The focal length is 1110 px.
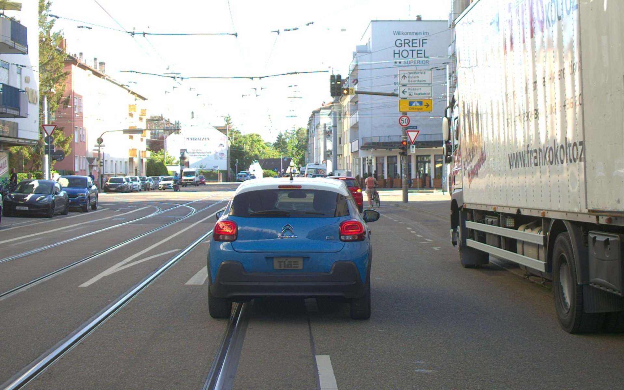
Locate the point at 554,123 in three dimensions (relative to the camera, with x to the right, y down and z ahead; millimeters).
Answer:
(2472, -683, 11249)

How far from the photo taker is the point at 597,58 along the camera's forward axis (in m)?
9.07

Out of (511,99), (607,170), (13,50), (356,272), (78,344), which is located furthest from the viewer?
(13,50)

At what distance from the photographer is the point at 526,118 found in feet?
41.8

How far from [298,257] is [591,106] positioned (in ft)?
10.6

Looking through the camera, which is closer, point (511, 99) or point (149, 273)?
point (511, 99)

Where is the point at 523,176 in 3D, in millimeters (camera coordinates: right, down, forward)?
(2505, -170, 13070)

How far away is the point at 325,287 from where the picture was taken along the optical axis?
1078cm

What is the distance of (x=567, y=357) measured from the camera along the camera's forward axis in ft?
32.2

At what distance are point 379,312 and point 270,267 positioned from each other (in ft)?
7.35

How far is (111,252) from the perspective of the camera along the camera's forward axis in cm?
2205

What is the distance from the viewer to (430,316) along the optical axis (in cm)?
1234

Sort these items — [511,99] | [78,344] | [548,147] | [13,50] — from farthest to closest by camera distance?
[13,50] > [511,99] > [548,147] > [78,344]

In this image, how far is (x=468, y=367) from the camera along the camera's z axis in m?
9.10

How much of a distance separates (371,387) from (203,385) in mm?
1242

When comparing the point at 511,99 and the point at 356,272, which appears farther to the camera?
the point at 511,99

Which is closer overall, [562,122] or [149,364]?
[149,364]

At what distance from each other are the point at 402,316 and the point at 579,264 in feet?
7.78

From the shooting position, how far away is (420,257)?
20739 mm

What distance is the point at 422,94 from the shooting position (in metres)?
56.1

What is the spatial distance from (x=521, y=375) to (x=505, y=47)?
19.8 feet

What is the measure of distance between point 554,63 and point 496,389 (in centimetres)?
407

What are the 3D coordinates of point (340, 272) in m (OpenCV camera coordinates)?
(0.30, 0.78, 10.82)
